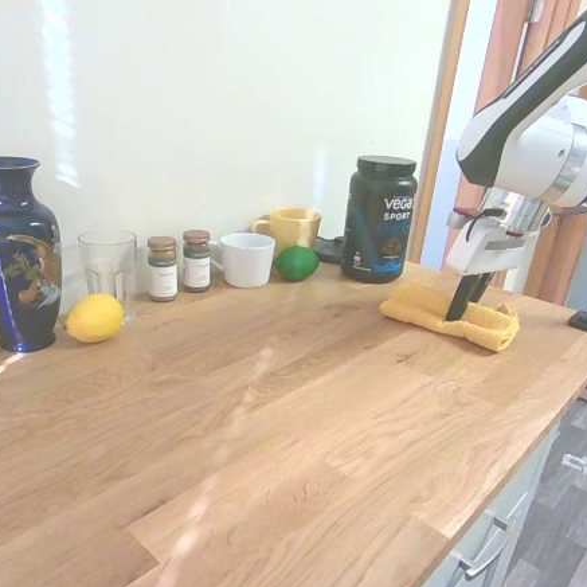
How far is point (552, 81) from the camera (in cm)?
53.1
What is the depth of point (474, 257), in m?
0.74
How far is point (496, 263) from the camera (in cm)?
79.8
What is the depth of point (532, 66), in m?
0.57
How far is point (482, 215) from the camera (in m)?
0.72
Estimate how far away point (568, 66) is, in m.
0.51
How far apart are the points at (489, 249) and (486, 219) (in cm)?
4.6
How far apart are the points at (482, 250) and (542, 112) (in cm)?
21.7
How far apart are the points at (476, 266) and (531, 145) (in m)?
0.19
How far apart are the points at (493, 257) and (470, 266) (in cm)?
6.1
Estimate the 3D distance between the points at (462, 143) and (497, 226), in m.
0.14
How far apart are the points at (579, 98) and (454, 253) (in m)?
0.24
